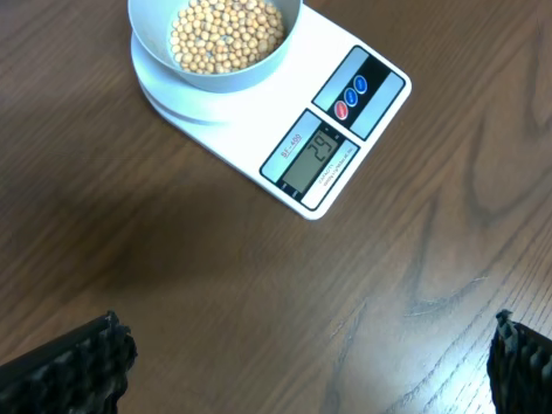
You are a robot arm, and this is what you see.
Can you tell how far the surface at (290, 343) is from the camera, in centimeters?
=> approximately 29.3cm
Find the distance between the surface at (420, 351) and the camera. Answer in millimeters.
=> approximately 285mm
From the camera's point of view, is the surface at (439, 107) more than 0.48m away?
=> no
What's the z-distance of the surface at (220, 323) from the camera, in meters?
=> approximately 0.300m
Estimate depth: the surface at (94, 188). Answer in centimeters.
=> approximately 33.0cm
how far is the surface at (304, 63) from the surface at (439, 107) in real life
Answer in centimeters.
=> approximately 12.5cm
